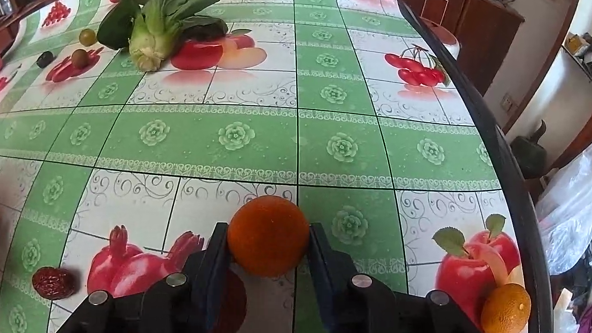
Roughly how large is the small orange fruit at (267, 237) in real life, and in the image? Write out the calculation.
True size ~ 3.4 cm
Edge pixels: (235, 259), (302, 213)
Size in pixels = sqrt((302 - 235)**2 + (259 - 213)**2) = 81 px
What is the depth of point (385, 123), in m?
0.17
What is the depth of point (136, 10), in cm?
20.0
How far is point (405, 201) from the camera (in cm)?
13.7
